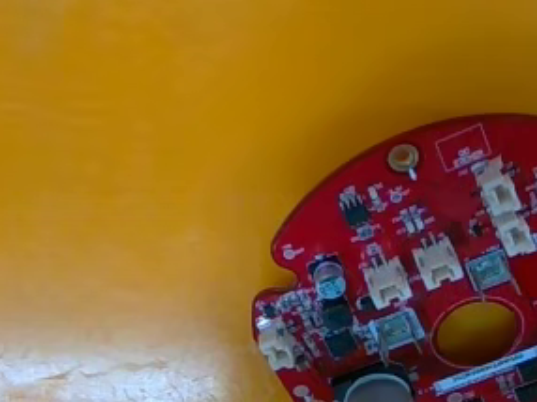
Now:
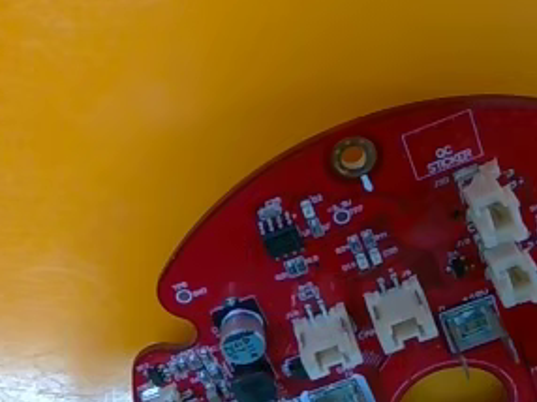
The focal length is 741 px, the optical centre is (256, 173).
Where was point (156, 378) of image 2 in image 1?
[269, 312]
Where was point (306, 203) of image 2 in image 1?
[372, 189]
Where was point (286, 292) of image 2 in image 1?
[358, 249]
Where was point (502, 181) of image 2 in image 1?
[503, 171]
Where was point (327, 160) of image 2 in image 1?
[385, 160]
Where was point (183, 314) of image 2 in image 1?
[288, 266]
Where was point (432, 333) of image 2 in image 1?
[460, 276]
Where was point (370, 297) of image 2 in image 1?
[416, 252]
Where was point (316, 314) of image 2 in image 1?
[379, 265]
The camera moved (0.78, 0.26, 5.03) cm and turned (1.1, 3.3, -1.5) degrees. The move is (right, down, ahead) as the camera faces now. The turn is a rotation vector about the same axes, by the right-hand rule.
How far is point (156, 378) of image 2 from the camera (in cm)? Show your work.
Match in image 1: (269, 312)
Lens distortion: small
Without the rotation = (269, 312) rotated by (-1.1, -3.3, 1.5) degrees = (222, 327)
Shift in x = 222 - 156 = 66 px
Pixels from centre = 222 - 256 = -34 px
Depth = (focal length * move right - pixels from centre * move ahead) / shift = (741 * 0.78 - (-34) * 5.03) / 66 = (577.98 - (-171.02)) / 66 = 749 / 66 = 11.3 cm
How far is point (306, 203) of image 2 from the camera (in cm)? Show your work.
Match in image 1: (372, 189)
Lens distortion: small
Without the rotation = (372, 189) rotated by (-1.1, -3.3, 1.5) degrees = (328, 206)
Shift in x = 328 - 306 = 22 px
Pixels from centre = 328 - 256 = 72 px
Depth = (focal length * move right - pixels from centre * move ahead) / shift = (741 * 0.78 - 72 * 5.03) / 22 = (577.98 - 362.16) / 22 = 215.82 / 22 = 9.8 cm
